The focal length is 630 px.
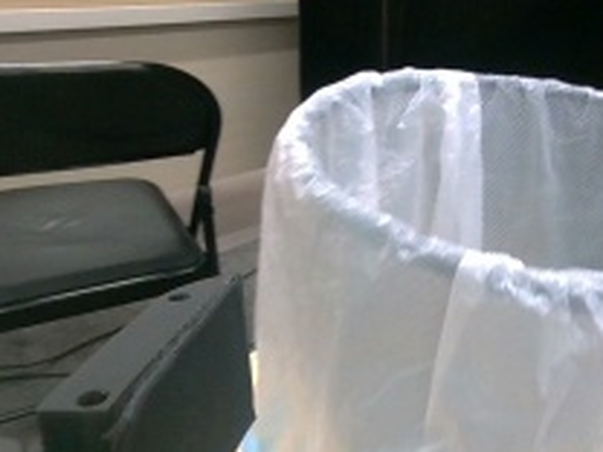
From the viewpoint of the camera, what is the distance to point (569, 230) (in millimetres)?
370

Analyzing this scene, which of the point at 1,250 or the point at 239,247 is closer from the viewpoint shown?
the point at 1,250

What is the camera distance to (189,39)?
173.9cm

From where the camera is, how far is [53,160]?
100.9cm

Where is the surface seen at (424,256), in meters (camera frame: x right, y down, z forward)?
(0.036, 0.009, 0.181)

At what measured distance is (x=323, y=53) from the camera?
161.1cm

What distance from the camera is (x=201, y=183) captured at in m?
1.225

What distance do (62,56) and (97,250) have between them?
22.87 inches

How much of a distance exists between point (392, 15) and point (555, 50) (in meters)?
0.459

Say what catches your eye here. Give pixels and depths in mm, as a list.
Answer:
- thin white bag (508, 401): 175 mm

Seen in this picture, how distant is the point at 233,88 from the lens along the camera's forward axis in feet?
6.165

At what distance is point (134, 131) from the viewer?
1.033 metres

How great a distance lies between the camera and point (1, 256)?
1.164 m

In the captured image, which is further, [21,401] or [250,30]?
[250,30]

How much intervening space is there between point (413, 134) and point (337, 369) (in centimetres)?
17.2

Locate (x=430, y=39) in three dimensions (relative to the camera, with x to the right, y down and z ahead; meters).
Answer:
(0.357, -0.513, 1.727)

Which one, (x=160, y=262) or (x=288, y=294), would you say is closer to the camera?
(x=288, y=294)

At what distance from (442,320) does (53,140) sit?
0.895m
